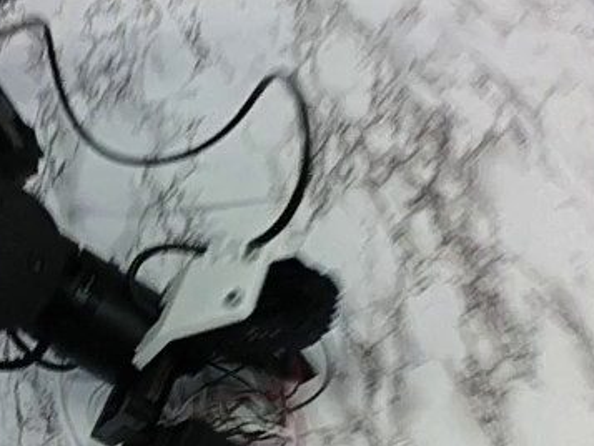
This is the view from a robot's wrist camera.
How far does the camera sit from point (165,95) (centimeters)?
~48.4 centimeters
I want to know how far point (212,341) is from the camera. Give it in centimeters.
~26.3 centimeters
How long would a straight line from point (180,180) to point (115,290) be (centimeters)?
~17.9 centimeters
